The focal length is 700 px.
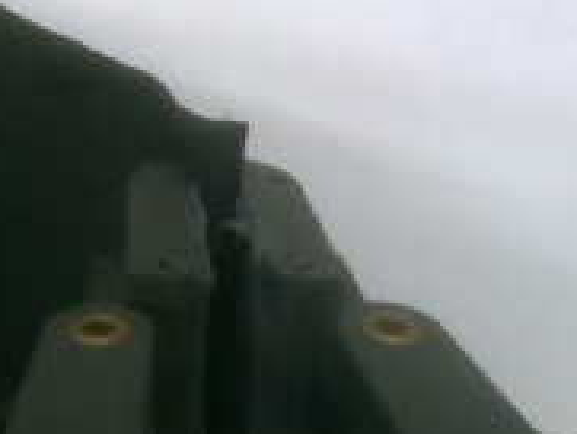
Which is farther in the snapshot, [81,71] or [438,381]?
[81,71]

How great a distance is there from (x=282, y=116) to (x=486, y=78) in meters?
0.06

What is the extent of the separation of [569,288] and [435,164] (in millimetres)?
43

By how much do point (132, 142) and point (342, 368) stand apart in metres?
0.06

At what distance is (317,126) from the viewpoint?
20.0 cm

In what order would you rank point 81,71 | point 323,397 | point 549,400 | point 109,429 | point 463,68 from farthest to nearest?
point 463,68, point 549,400, point 81,71, point 323,397, point 109,429

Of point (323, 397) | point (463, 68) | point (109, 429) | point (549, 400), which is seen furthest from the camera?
point (463, 68)

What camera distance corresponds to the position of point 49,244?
127 mm

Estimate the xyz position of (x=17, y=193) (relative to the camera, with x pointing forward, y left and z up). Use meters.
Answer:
(0.124, 0.051, 0.004)

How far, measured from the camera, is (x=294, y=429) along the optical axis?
0.08 metres

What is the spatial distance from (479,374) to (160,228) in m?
0.04

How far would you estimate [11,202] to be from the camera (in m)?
0.12

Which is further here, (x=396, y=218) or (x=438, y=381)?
(x=396, y=218)

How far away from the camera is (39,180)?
123 mm

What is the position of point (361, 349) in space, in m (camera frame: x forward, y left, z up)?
(0.069, -0.006, -0.012)

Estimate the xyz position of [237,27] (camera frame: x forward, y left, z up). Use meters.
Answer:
(0.219, 0.016, 0.060)

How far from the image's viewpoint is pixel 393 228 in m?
0.18

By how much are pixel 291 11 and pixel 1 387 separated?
5.75 inches

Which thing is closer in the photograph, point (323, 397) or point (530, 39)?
point (323, 397)

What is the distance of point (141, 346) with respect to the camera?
64 millimetres

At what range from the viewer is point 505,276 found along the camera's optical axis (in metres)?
0.18

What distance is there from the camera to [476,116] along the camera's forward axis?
0.20 metres
